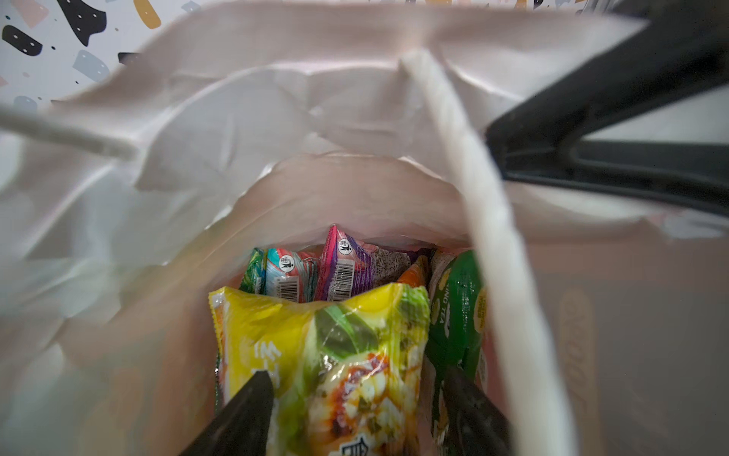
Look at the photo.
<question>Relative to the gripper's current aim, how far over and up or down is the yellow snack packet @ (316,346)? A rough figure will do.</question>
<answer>Shift 14 mm to the left and 21 mm up.</answer>
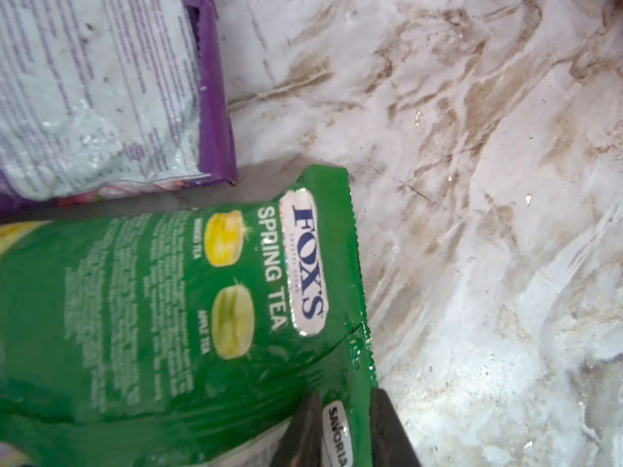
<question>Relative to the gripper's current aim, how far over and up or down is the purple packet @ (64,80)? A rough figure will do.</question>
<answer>Shift 79 mm to the left and 87 mm up.</answer>
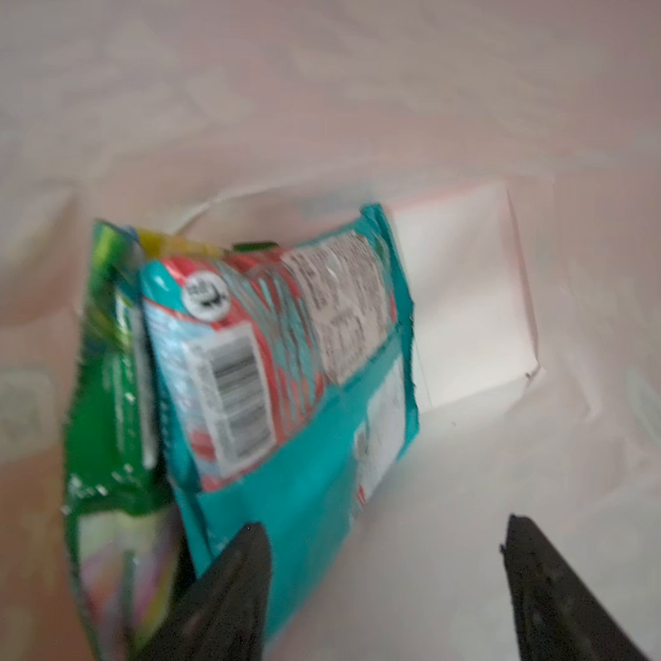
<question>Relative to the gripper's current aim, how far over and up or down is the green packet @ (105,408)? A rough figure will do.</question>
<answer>Shift 67 mm to the left and 24 mm up.</answer>
